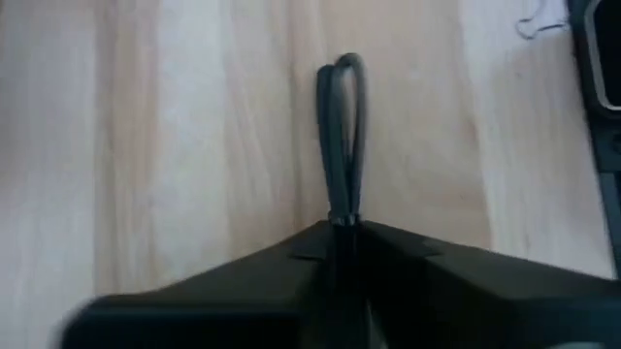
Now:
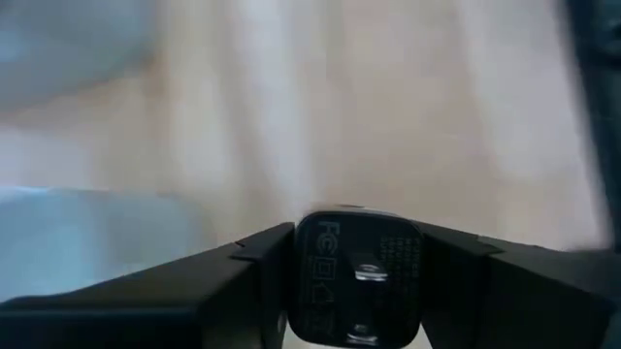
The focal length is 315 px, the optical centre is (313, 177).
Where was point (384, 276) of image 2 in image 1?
moved
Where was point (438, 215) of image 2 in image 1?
out of view
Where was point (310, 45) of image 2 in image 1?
[254, 181]
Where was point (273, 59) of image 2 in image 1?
[187, 195]
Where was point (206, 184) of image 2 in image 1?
out of view
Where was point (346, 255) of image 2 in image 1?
moved
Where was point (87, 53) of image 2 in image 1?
out of view
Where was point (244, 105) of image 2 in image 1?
[123, 268]
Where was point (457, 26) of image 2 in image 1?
[479, 190]
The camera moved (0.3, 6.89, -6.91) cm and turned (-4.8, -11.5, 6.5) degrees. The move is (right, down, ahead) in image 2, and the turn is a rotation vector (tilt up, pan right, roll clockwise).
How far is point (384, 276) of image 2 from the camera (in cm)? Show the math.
Same point in image 1: it moved, so can't triangulate
Estimated depth ≈ 8.0 cm
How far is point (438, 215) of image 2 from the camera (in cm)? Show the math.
Same point in image 1: out of view, so can't triangulate
Estimated depth ≈ 16.6 cm
